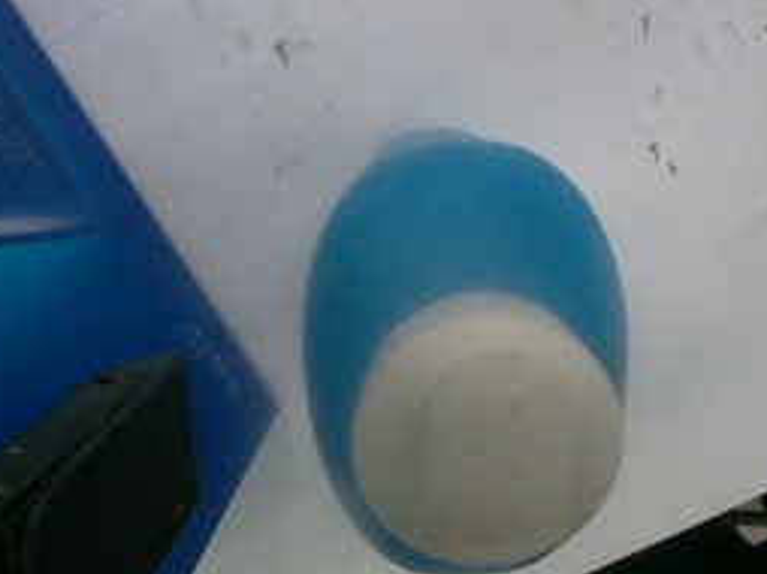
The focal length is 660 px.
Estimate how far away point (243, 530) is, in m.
0.284
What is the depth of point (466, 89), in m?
0.237
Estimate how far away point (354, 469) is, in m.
0.077
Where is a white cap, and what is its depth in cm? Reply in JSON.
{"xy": [484, 439], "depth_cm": 6.7}
